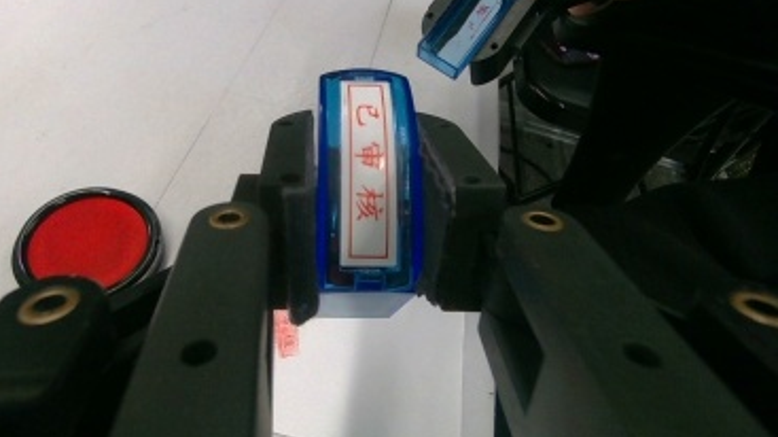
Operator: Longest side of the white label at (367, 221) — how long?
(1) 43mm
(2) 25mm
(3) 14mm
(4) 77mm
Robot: (1)
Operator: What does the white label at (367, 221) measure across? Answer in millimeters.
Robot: 11mm
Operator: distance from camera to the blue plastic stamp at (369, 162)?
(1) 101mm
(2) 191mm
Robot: (1)
